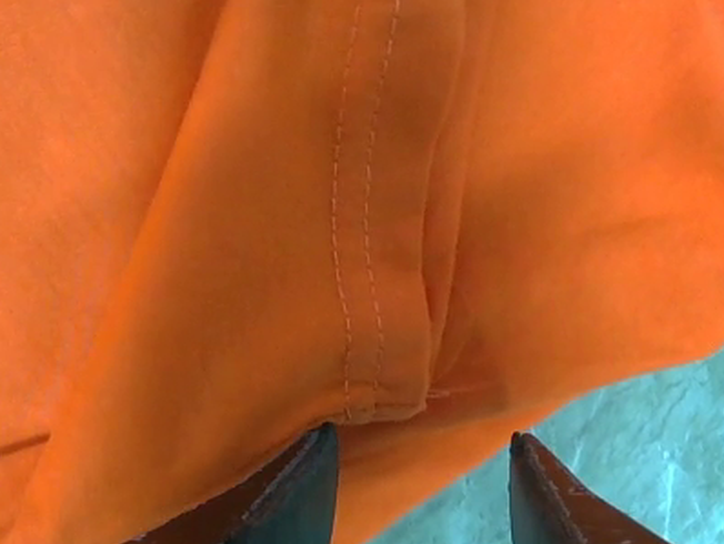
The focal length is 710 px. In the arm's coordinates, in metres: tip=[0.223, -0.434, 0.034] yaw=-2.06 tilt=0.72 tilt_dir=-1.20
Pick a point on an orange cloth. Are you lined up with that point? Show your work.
Orange cloth: at (228, 184)
Spot straight below the gripper: (402, 427)
Error right in the image ≈ -0.033 m
Error up in the image ≈ 0.055 m
Image right, in the arm's axes = (cos(yaw), sin(yaw)) = (cos(-2.06), sin(-2.06)) = (-0.470, -0.883)
Image up, in the arm's axes = (-sin(yaw), cos(yaw)) = (0.883, -0.470)
Move = error right × image right + error up × image up = -0.033 × (-0.470, -0.883) + 0.055 × (0.883, -0.470) = (0.064, 0.003) m
Goal = tip + move = (0.223, -0.434) + (0.064, 0.003) = (0.287, -0.431) m
Length of the move = √(0.064² + 0.003²) = 0.064 m
Lined up (within 0.02 m)? 0.064 ≥ 0.02, so no
